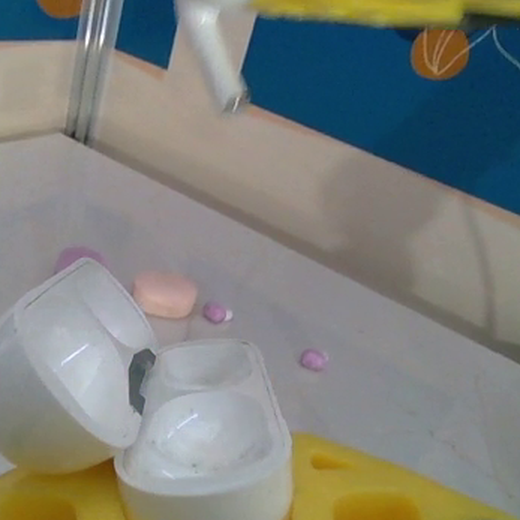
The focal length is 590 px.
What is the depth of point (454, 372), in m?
0.571
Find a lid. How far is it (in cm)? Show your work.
Pixel: (66, 358)
Edge pixels: (16, 304), (115, 451)
Apparent size = √((115 − 16)² + (451 − 304)²) = 177 px
Actual size ≈ 2.0 cm
Distance = focal length × actual size ÷ apparent size = 590 × 2.0 ÷ 177 = 6.7 cm
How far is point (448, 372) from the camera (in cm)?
56.9
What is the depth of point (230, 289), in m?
0.600
